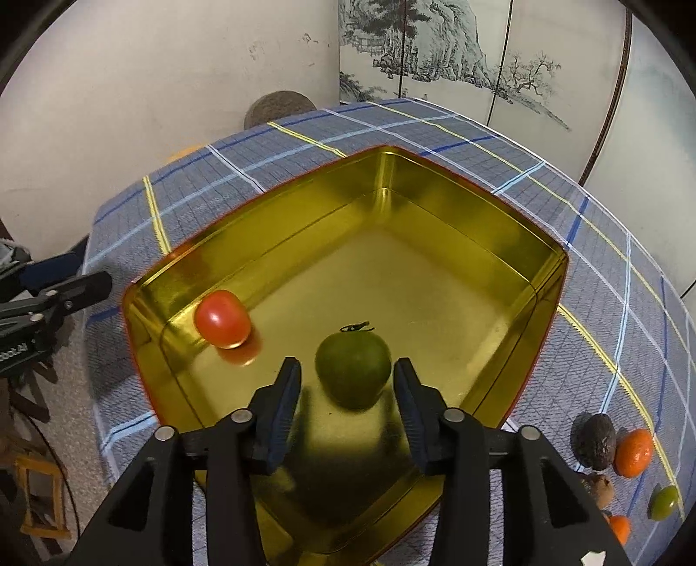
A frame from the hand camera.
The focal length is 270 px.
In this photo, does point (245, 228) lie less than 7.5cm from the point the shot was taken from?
no

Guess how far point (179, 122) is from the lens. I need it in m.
about 0.982m

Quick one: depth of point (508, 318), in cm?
about 16.3cm

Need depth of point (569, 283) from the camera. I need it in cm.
about 18.3cm

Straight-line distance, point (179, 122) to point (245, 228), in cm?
about 143.4cm

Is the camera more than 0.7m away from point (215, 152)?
no

